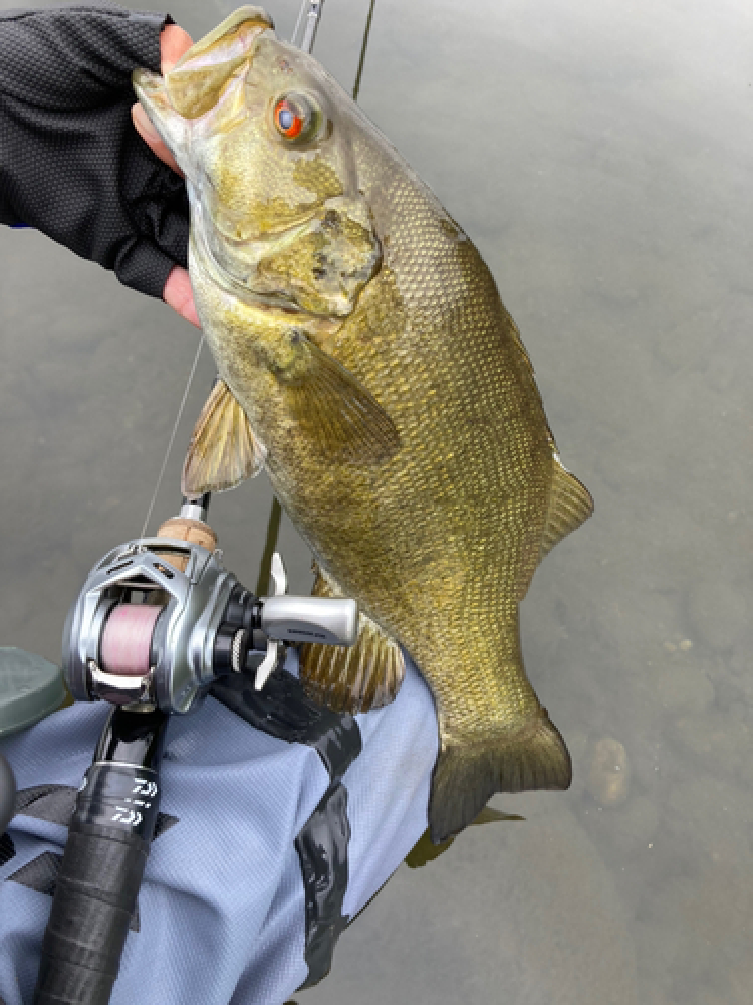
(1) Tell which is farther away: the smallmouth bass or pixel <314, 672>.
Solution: pixel <314, 672>
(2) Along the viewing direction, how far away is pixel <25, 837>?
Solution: 29.5 centimetres
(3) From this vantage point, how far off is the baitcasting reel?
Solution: 28.9 centimetres
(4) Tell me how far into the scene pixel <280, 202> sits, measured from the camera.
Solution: 31.0 centimetres
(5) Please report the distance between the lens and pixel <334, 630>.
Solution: 29.2 centimetres
